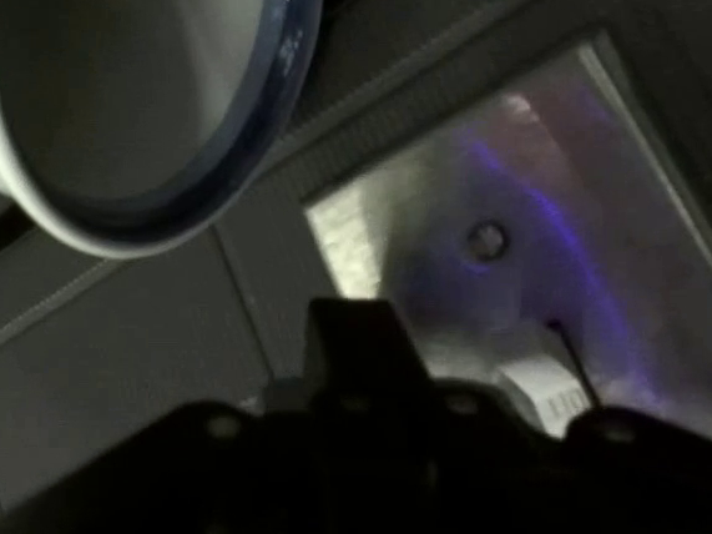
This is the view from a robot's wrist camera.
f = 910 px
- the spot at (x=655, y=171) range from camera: 17 centimetres
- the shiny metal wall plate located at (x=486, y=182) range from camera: 18 centimetres
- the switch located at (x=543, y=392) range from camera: 17 centimetres
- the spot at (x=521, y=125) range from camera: 18 centimetres
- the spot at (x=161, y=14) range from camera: 19 centimetres
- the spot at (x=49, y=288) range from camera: 24 centimetres
